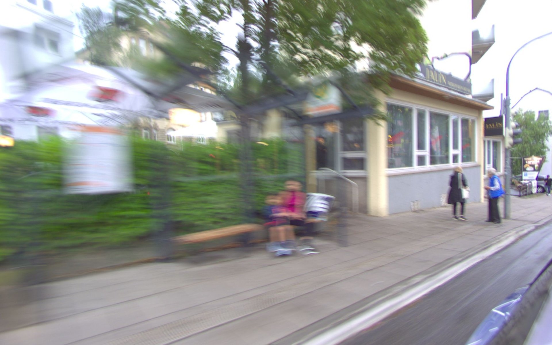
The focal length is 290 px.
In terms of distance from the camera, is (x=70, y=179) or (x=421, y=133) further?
(x=421, y=133)

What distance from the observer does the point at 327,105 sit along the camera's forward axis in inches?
232

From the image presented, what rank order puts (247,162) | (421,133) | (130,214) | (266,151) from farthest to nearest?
1. (421,133)
2. (266,151)
3. (247,162)
4. (130,214)

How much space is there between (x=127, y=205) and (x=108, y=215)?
0.26 metres

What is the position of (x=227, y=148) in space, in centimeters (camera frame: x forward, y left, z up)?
(562, 87, 39)

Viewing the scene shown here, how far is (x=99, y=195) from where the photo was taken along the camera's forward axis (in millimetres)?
3941

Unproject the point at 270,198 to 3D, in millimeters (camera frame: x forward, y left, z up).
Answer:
(4789, 21, -480)

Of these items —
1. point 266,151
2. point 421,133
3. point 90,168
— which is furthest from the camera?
point 421,133

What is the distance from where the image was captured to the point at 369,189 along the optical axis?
28.8ft

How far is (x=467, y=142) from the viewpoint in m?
14.6

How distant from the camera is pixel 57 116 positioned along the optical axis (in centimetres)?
948

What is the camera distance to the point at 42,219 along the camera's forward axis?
365cm

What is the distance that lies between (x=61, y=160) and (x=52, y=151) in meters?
0.23

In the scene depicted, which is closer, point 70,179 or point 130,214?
point 70,179

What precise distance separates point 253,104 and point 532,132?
58133 mm

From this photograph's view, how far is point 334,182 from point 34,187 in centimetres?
760

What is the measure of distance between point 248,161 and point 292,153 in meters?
1.09

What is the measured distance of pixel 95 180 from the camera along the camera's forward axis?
3614 mm

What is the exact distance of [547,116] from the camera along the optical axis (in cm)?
4545

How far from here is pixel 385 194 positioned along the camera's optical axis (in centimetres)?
874

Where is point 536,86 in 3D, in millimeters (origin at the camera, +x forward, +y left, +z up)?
(50728, -46978, 14149)

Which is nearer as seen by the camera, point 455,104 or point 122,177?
point 122,177

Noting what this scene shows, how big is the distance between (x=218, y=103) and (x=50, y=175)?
4.16 m
